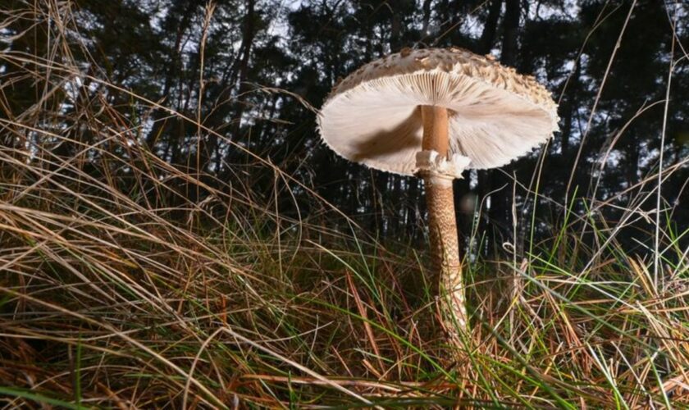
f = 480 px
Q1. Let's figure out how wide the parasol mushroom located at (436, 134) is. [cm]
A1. That'd be about 15.4 centimetres.

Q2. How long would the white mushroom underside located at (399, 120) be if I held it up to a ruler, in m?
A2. Looks like 0.182 metres.

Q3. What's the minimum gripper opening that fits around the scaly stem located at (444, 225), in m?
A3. About 0.018 metres across.

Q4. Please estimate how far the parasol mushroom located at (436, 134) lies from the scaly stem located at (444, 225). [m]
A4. ~0.068 metres

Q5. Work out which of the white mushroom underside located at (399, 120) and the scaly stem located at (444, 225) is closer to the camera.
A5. The scaly stem is nearer the lens.

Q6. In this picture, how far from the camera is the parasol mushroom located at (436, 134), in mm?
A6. It's 343 millimetres away.

